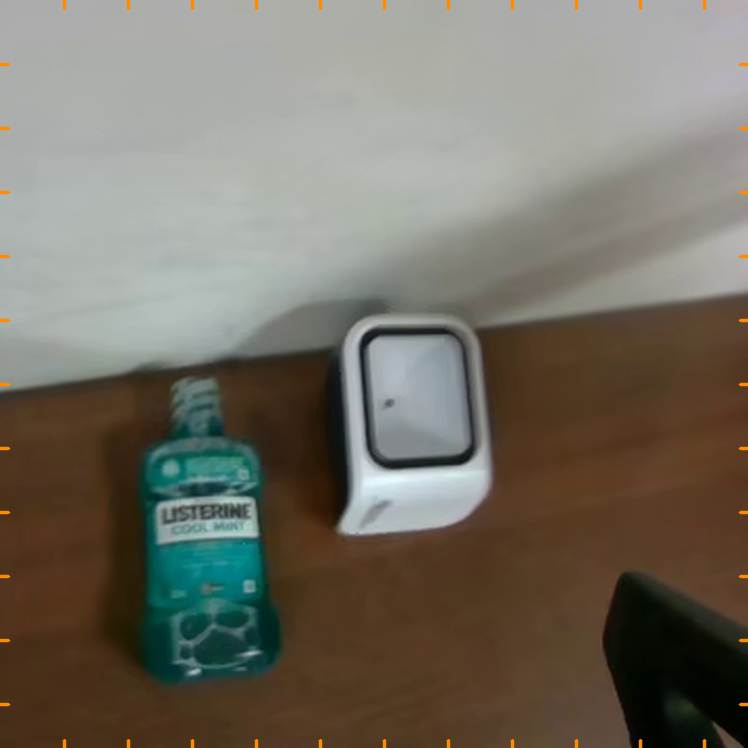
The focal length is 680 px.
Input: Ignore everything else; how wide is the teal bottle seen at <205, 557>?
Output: 6.7cm
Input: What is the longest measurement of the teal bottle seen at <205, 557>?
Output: 17.8cm
